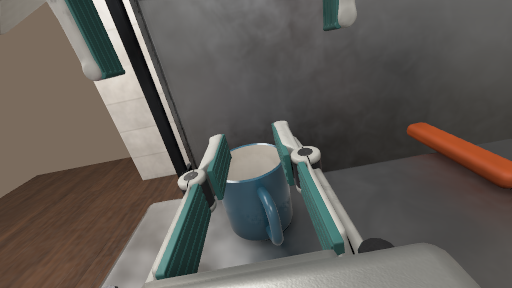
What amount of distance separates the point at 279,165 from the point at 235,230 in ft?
0.341

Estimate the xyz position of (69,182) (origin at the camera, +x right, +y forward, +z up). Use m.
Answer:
(-2.464, 2.867, -0.509)

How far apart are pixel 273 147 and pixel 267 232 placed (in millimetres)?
102

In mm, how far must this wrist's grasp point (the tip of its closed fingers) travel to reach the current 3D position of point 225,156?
21

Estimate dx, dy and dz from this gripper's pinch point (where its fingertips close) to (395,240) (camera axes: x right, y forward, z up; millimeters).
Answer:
(151, 56, -97)

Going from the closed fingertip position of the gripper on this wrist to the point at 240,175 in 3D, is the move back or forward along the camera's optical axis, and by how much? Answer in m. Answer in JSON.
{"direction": "forward", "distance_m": 0.139}

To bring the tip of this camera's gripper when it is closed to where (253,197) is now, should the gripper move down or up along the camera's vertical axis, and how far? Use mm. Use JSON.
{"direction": "down", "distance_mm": 52}

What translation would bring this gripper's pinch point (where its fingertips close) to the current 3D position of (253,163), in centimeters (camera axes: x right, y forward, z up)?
(0.0, 13.7, -2.3)

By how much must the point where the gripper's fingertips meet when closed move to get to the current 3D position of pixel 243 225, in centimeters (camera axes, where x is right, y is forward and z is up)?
(-1.1, 8.0, -9.0)

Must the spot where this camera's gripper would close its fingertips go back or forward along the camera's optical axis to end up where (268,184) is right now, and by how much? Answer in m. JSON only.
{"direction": "forward", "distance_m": 0.056}

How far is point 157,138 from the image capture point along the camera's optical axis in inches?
90.43

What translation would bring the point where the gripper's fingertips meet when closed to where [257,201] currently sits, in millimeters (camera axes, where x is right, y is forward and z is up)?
(5, 60, -57)

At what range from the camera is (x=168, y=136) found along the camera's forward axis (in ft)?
2.193

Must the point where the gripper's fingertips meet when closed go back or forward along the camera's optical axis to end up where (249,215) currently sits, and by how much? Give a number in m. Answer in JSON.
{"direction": "forward", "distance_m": 0.069}

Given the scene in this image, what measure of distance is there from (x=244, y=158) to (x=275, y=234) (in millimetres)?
123

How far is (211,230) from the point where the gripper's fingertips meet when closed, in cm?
17.4

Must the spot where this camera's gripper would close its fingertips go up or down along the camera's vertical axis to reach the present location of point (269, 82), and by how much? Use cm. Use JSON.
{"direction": "up", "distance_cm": 16.1}

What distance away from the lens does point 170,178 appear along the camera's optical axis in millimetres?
2419

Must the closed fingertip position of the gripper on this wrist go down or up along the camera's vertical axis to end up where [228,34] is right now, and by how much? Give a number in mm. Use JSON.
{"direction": "up", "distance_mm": 259}

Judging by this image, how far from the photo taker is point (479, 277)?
0.603 ft
